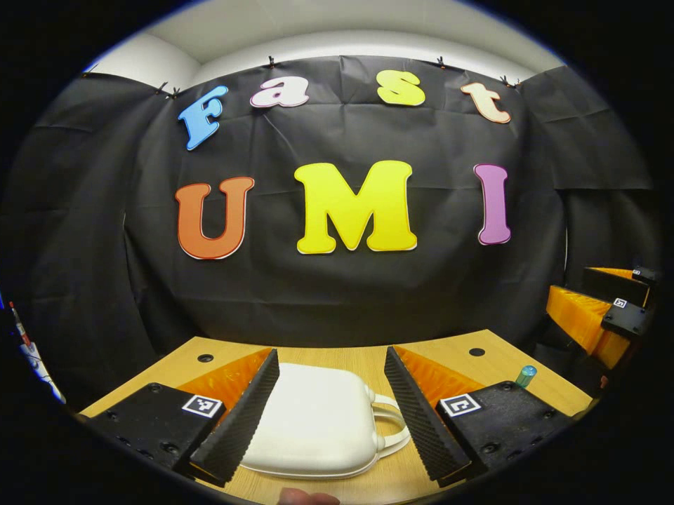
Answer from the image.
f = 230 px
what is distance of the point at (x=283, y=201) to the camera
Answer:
0.601 m.
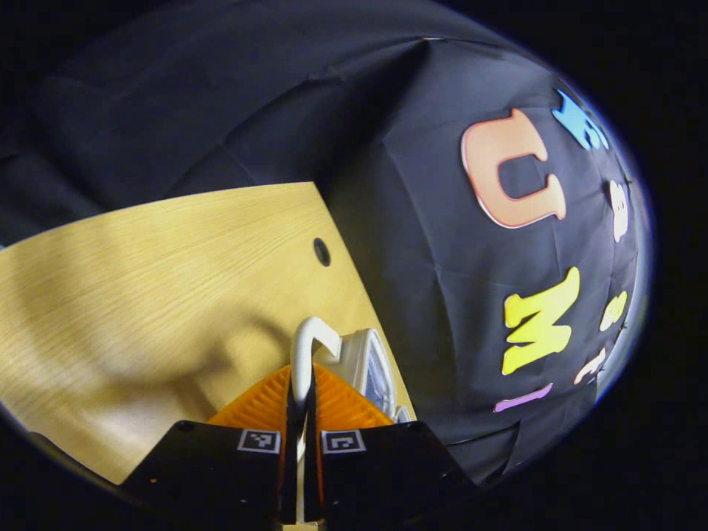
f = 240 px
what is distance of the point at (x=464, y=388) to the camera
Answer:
0.630 m.
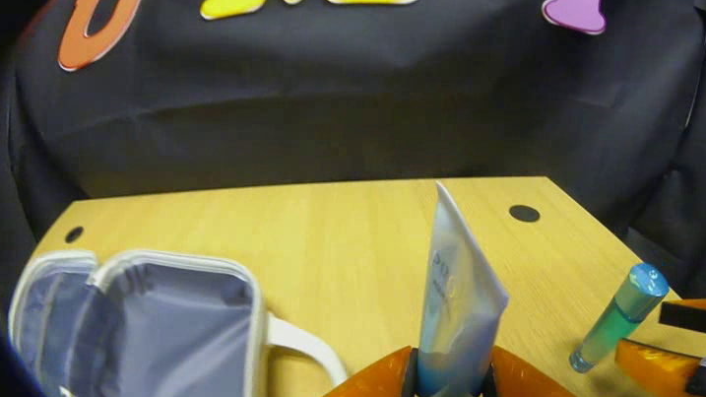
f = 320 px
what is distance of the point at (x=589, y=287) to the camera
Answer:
0.274 m.
